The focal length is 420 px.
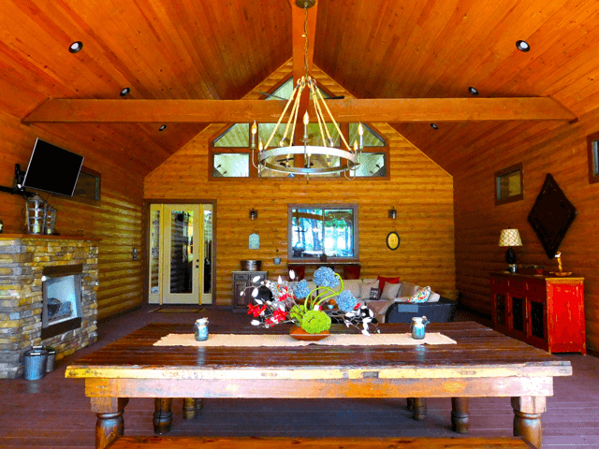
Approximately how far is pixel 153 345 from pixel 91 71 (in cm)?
394

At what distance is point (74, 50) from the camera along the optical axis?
14.5 feet

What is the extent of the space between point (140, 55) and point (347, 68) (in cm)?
399

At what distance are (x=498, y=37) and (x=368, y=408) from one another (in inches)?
157

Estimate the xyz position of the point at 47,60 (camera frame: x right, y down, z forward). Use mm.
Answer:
(-2613, -1701, 4398)

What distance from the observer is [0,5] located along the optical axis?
137 inches

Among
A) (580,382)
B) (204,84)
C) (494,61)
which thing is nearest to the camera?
(580,382)

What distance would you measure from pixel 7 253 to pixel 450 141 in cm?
682

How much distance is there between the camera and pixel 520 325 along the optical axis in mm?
5516

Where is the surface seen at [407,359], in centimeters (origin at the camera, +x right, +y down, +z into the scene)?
(51, 64, 202)

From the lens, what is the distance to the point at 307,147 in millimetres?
2604

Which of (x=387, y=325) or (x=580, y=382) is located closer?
(x=387, y=325)

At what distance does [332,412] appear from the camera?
3227 mm

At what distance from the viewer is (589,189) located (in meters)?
4.85

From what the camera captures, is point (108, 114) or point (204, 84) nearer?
point (108, 114)

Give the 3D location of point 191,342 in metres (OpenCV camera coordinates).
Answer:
(-0.61, 0.67, 2.40)

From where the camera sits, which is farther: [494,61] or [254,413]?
[494,61]

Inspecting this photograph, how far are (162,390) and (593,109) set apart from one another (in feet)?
17.1

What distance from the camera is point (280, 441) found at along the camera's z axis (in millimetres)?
1991

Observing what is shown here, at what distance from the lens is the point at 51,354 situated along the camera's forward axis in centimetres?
426

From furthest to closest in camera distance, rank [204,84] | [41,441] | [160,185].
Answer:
[160,185]
[204,84]
[41,441]

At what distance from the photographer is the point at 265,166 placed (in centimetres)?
312

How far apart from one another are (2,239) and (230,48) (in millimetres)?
4215
